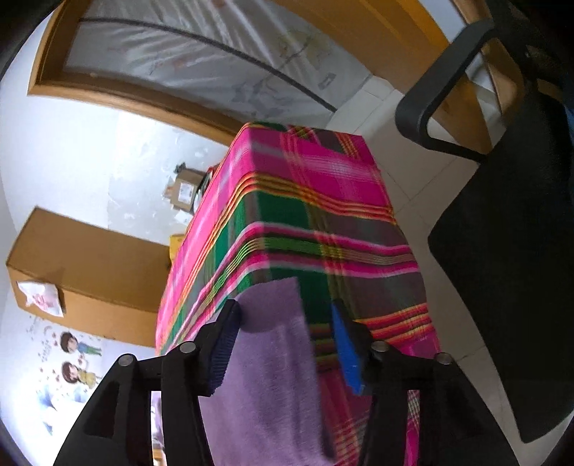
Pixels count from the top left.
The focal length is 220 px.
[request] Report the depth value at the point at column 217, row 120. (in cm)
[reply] 104.7 cm.
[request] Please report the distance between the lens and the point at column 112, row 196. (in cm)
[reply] 110.5 cm.
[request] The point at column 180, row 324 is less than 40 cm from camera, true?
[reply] Yep.
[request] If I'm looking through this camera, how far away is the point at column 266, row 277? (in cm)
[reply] 13.5 cm.
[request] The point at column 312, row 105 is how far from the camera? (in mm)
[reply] 1212 mm.
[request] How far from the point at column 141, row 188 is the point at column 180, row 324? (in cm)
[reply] 121.4 cm.
